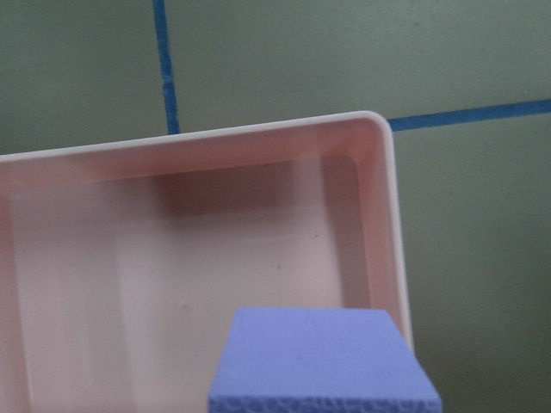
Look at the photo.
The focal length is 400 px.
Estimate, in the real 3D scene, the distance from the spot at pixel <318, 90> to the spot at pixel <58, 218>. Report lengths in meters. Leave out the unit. 0.248
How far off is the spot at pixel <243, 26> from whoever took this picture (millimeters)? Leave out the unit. 326
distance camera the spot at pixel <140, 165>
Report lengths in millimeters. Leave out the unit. 292
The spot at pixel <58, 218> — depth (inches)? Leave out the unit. 13.6
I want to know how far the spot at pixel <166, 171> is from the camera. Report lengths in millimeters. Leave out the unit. 329
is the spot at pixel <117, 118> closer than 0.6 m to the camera Yep.
